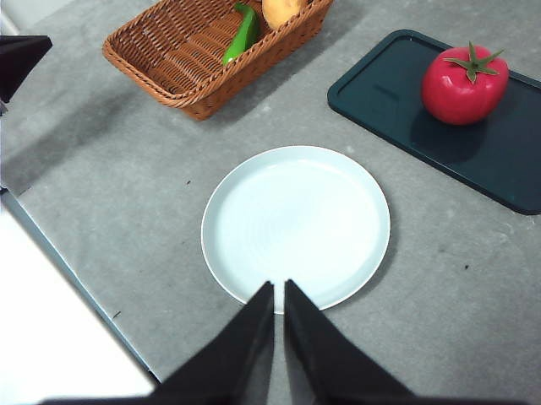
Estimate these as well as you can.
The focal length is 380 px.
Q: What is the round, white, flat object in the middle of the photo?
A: It is a plate.
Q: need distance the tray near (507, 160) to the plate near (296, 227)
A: 0.223 metres.
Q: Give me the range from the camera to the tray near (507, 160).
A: 0.386 metres.
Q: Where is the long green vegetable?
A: In the brown wicker basket.
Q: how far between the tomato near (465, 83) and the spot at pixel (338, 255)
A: 0.206 metres.
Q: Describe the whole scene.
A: Several items are set out on a grey surface, including an empty plate, a woven basket holding some produce, and a dark tray with a red tomato on it. Dark gripper fingers reach in from the bottom edge. Part of a white object is visible at the lower left.
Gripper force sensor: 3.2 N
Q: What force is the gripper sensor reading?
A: The gripper force sensor reads 3.2 N.
